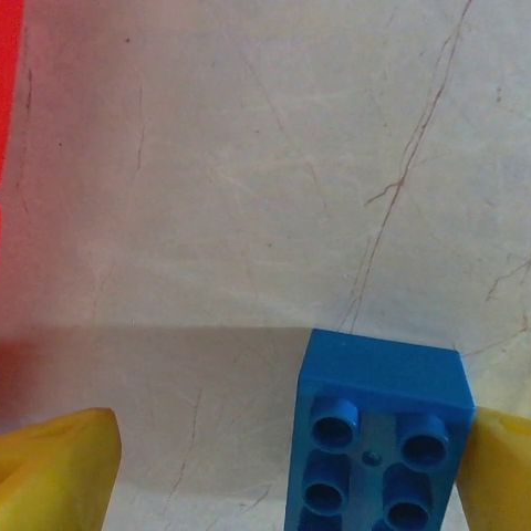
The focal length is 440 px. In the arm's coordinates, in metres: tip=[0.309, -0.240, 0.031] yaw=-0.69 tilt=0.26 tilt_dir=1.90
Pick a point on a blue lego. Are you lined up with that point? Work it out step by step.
Blue lego: pixel (385, 408)
Spot straight below the gripper: (282, 431)
Gap right in the image ≈ 0.021 m
Gap up in the image ≈ 0.014 m
Image right, in the arm's axes = (cos(yaw), sin(yaw)) = (cos(-0.69), sin(-0.69)) = (0.771, -0.637)
Image up, in the arm's axes = (-sin(yaw), cos(yaw)) = (0.637, 0.771)
Move = gap right * image right + gap up * image up = 0.021 * (0.771, -0.637) + 0.014 * (0.637, 0.771) = (0.025, -0.003) m
Goal = tip + move = (0.309, -0.240) + (0.025, -0.003) = (0.334, -0.243) m
Distance to move = sqrt(0.025^2 + (-0.003)^2) = 0.025 m
Lined up (within 0.02 m)? 0.025 >= 0.02, so no
